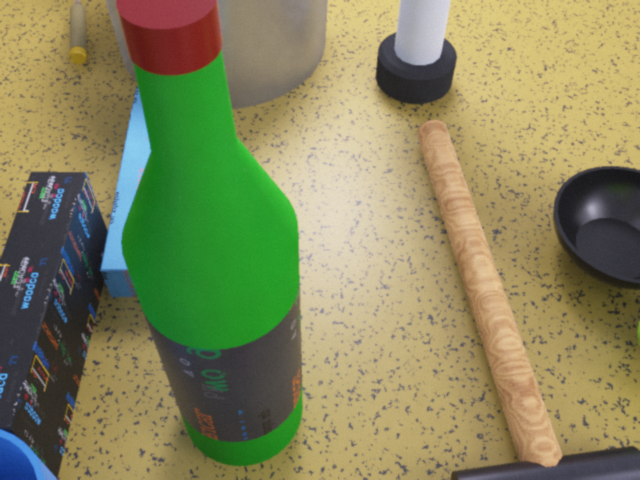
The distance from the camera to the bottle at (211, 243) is 267 mm.
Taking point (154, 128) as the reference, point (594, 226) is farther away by 300 mm.
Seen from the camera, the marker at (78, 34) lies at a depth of 656 mm.
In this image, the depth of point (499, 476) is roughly 401 mm.
